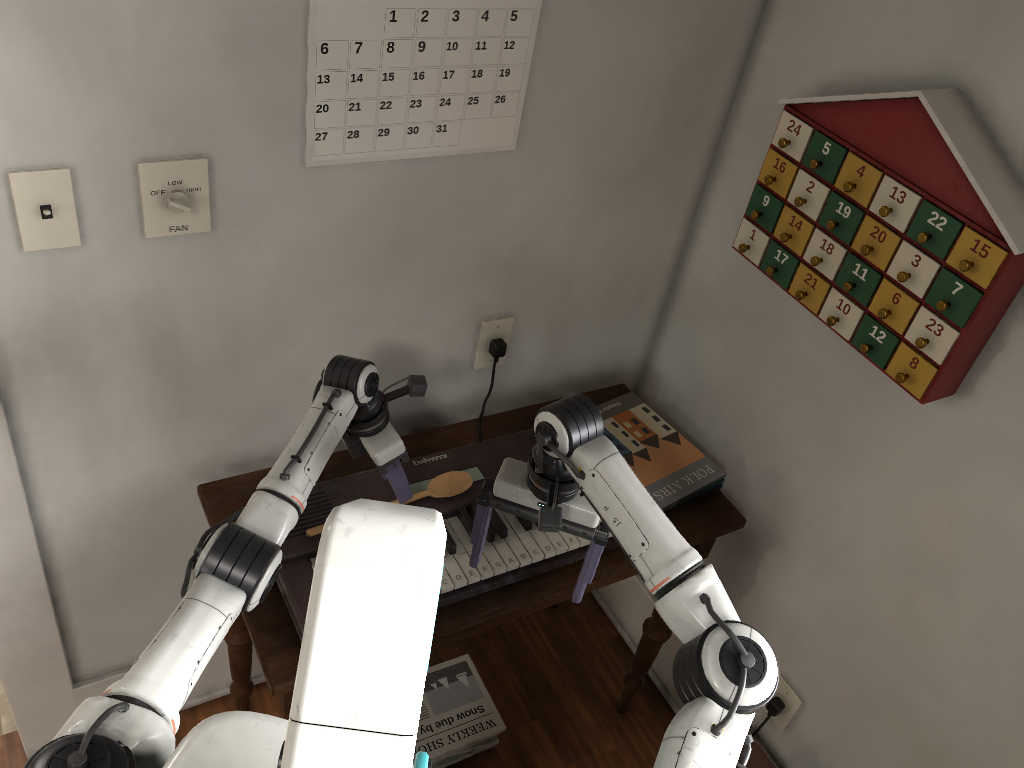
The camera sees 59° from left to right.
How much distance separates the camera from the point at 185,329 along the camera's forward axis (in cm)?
136.2

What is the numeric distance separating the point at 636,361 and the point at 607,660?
770 millimetres

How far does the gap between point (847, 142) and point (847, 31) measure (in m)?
0.191

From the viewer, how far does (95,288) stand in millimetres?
1249

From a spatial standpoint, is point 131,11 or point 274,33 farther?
point 274,33

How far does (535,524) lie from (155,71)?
886mm

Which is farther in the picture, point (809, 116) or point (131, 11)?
point (809, 116)

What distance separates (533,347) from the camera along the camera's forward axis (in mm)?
1782

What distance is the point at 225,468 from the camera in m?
1.583

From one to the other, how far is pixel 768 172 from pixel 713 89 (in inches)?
8.22

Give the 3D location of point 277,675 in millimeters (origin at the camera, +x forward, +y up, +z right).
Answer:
(1272, -414, -333)

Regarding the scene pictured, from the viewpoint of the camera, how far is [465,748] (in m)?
1.910

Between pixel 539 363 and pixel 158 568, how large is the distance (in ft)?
2.703

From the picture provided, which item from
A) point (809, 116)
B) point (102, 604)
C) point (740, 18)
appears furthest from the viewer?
point (102, 604)

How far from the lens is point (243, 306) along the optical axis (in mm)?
1387

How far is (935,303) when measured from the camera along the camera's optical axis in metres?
1.259

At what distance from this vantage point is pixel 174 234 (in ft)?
4.097

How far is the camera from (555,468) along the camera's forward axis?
99.8 centimetres

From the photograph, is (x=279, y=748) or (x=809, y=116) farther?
(x=809, y=116)

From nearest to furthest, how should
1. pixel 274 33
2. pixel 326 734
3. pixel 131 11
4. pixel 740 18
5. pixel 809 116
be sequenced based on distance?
pixel 326 734
pixel 131 11
pixel 274 33
pixel 809 116
pixel 740 18

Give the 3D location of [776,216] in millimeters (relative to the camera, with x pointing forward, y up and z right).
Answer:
(1482, 277, 438)

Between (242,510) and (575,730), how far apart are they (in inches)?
49.24

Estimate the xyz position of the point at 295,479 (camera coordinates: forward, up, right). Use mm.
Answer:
(1110, -118, -268)
